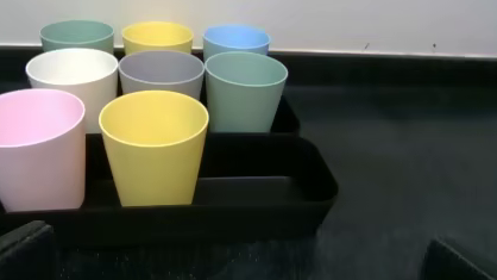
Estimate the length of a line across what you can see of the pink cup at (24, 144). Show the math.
Physical size ≈ 8.8 cm
Opposite edges: (24, 89), (24, 210)
Size in pixels = 210 - 89 = 121 px
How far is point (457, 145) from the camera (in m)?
0.434
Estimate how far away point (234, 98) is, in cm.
34.0
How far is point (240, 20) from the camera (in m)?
0.484
